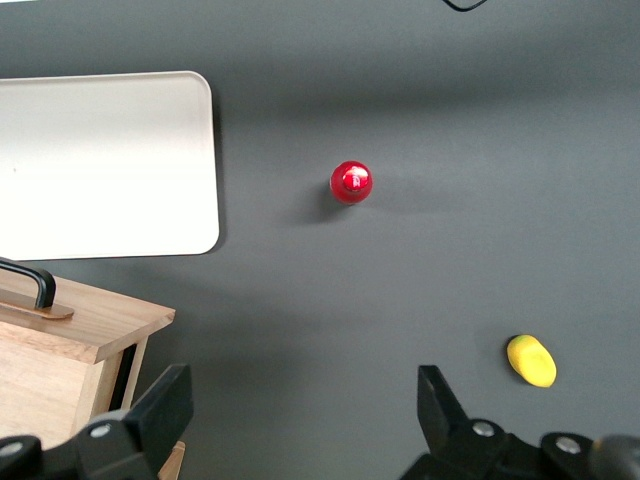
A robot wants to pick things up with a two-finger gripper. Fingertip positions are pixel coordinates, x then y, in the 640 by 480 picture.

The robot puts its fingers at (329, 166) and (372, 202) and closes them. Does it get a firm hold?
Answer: Yes

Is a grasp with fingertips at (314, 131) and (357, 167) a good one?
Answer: No

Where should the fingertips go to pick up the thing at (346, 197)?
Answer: [[324, 183], [380, 179]]

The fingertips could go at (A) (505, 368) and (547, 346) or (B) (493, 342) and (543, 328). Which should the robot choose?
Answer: A

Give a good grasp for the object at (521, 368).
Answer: [[502, 368], [551, 351]]

